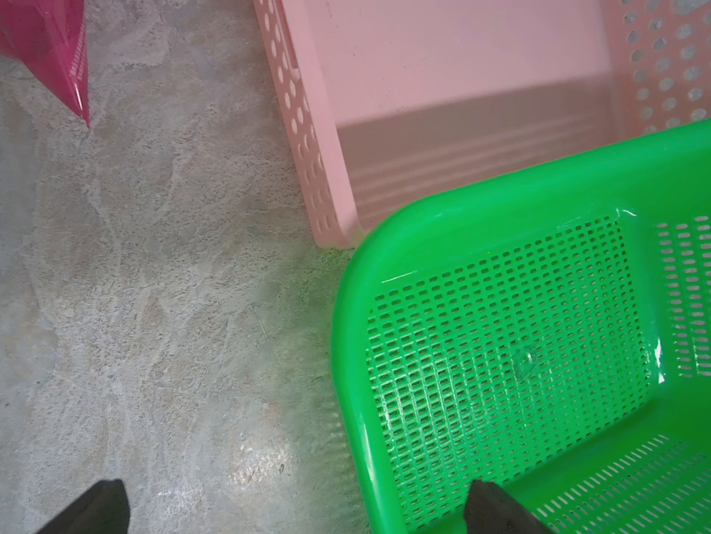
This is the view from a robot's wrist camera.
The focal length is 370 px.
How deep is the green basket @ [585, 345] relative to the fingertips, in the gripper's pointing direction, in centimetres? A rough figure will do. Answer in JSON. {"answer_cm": 19}
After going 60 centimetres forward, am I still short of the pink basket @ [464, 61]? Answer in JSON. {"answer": false}
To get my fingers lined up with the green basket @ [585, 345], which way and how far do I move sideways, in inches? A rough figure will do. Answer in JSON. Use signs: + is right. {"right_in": 10}
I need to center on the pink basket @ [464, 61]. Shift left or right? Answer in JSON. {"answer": "right"}
